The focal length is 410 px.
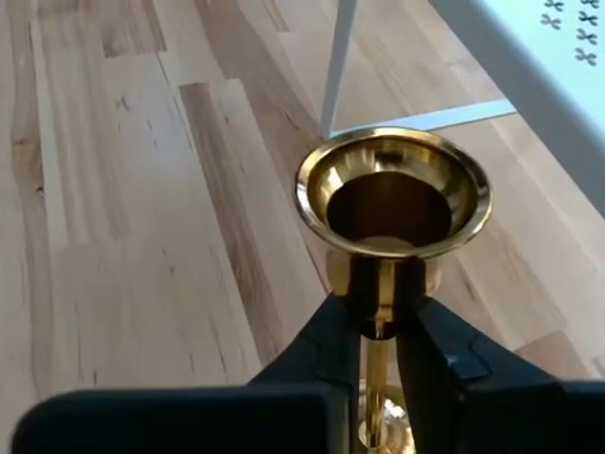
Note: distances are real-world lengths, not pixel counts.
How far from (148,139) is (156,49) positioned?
9.0 centimetres

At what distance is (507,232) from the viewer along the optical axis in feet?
0.853

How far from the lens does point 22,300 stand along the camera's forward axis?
21.7 centimetres

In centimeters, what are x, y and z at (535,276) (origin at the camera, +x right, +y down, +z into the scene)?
(14.8, 3.2, 24.5)

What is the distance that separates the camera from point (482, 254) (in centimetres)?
25.1

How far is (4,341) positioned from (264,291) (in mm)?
123

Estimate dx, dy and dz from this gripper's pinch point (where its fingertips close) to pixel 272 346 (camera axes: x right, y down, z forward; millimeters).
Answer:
(-36, 43, 106)

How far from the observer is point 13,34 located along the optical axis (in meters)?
0.316

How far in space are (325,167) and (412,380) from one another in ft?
0.161

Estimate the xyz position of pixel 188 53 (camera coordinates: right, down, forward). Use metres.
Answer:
(-0.086, -0.133, 0.323)

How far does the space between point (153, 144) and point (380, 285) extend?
23.3 cm

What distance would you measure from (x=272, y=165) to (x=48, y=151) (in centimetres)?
13.6

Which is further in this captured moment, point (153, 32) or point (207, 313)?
point (153, 32)

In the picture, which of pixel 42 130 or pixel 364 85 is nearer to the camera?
pixel 42 130

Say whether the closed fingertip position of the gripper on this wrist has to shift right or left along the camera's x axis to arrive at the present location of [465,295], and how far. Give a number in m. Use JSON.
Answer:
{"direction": "right", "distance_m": 0.076}

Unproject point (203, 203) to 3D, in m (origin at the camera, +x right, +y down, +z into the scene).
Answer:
(-0.059, -0.014, 0.254)

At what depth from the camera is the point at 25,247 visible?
232 millimetres

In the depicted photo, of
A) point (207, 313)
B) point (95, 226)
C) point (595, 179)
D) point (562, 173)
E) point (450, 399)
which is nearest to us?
point (450, 399)

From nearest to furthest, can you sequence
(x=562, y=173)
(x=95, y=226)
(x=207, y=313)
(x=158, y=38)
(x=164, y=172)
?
(x=207, y=313) → (x=95, y=226) → (x=164, y=172) → (x=562, y=173) → (x=158, y=38)

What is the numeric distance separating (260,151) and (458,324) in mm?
222

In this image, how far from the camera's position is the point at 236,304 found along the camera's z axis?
22.4 centimetres

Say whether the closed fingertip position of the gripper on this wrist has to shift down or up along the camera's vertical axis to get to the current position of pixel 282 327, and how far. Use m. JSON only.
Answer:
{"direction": "down", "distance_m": 0.034}

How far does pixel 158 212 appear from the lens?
24.9 cm

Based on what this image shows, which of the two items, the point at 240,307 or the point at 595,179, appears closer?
the point at 595,179

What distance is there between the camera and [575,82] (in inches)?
3.94

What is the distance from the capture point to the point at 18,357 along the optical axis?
0.667 ft

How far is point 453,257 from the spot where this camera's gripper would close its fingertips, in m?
0.158
